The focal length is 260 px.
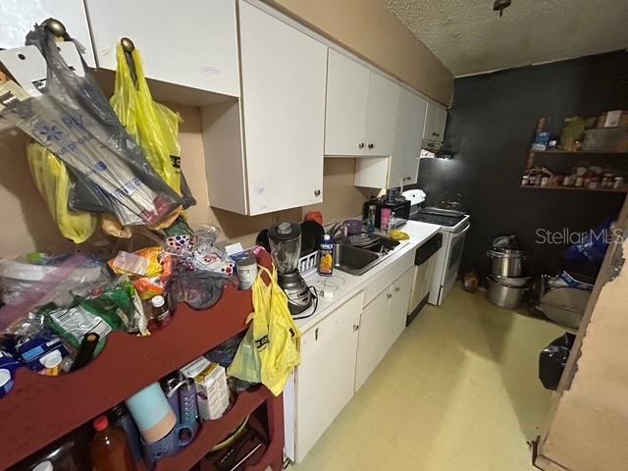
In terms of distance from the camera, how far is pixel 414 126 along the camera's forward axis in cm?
202

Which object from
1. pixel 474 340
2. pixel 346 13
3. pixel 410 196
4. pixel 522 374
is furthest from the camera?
pixel 410 196

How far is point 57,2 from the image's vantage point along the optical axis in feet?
1.74

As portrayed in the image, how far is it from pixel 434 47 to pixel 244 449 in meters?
2.72

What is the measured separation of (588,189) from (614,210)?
0.26m

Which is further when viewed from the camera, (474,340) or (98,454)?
(474,340)

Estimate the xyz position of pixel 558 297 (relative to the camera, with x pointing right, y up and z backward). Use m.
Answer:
(2.10, -0.54, -2.20)

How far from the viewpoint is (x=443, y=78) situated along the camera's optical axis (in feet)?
7.53

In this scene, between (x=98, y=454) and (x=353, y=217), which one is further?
(x=353, y=217)

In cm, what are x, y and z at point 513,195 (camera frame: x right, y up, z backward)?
(201, 40, -257)

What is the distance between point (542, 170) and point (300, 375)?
9.17 ft

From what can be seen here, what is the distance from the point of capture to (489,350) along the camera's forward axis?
2.02 metres

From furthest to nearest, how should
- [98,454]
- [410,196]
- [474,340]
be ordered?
[410,196]
[474,340]
[98,454]

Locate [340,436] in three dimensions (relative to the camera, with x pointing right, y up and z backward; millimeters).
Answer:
(141, -1088, -1386)

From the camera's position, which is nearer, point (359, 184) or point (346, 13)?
point (346, 13)

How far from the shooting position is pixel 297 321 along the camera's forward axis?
3.27 ft

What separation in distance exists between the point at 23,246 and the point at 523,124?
11.3ft

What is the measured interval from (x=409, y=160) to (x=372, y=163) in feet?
1.29

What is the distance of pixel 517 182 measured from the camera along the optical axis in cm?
253

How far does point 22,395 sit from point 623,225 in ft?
5.65

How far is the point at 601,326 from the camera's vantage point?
986 mm

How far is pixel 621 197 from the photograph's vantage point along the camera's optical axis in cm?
207

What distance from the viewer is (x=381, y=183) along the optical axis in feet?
6.22
